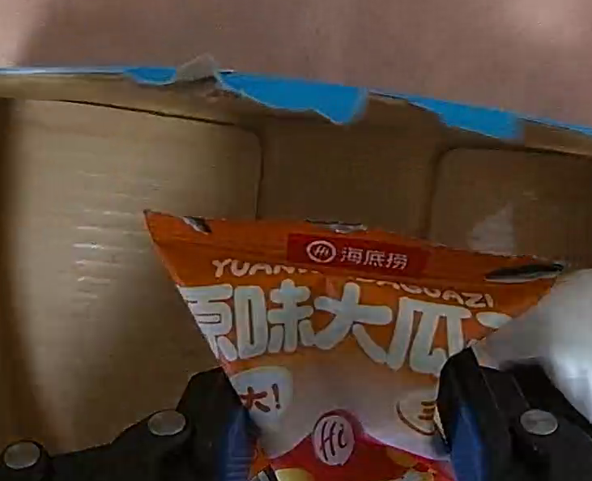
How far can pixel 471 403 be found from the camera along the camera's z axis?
3.15 inches

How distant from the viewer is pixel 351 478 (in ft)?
0.305

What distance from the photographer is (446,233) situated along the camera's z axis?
21.8cm

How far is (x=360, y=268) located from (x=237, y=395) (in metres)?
0.033

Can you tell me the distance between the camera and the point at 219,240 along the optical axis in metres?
0.093

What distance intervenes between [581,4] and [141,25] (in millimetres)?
213

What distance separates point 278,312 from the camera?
9.1 centimetres

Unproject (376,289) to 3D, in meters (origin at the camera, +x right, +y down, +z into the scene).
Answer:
(0.015, 0.009, 0.089)

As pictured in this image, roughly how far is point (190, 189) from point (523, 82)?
16.0 cm

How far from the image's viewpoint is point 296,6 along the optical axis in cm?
18.5

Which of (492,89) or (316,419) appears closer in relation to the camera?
(316,419)

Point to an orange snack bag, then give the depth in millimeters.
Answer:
[334, 342], 93 millimeters

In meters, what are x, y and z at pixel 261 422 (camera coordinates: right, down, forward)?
(-0.007, 0.034, 0.089)

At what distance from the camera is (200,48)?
184 mm

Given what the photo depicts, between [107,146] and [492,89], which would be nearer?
[107,146]

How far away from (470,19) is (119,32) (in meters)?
0.152

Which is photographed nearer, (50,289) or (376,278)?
(376,278)

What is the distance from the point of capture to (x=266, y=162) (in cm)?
19.4
